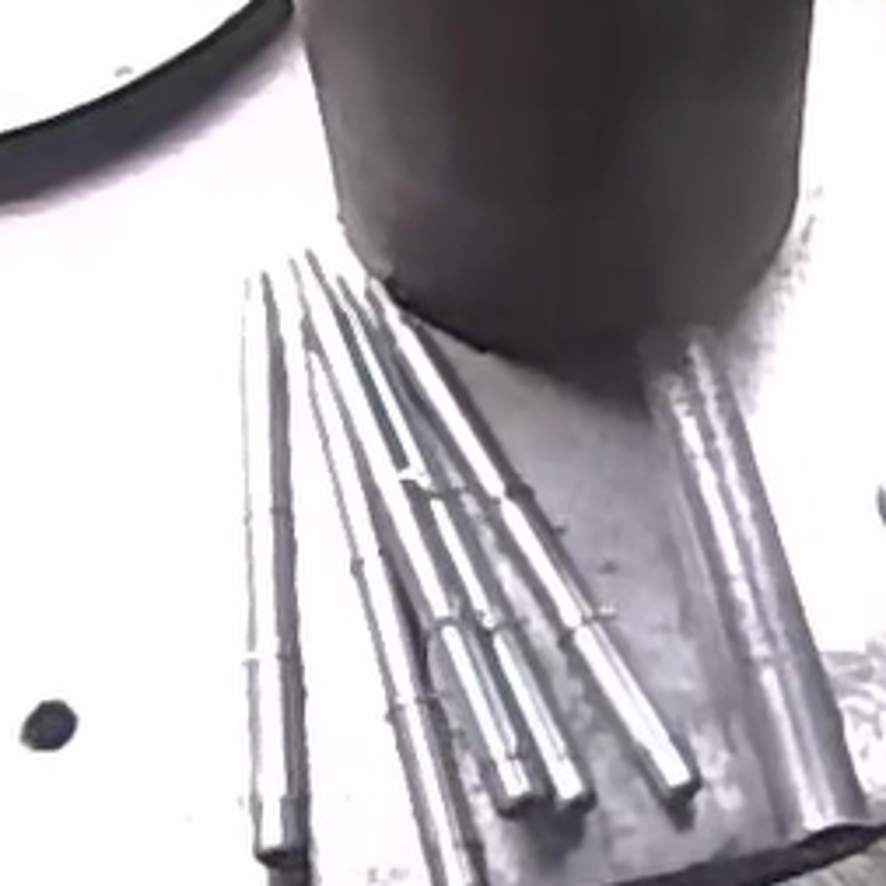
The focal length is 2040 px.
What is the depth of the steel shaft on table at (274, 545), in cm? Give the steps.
Opposite edges: (262, 275), (281, 885)
True size ≈ 15.3 cm
Apparent size = √((281 - 262)² + (885 - 275)²) = 610 px
Depth = focal length · true size / apparent size = 2040 · 15.3 / 610 = 51.2 cm
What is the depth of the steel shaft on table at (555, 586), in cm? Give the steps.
Opposite edges: (373, 286), (690, 814)
True size ≈ 15.3 cm
Apparent size = √((690 - 373)² + (814 - 286)²) = 616 px
Depth = focal length · true size / apparent size = 2040 · 15.3 / 616 = 50.7 cm
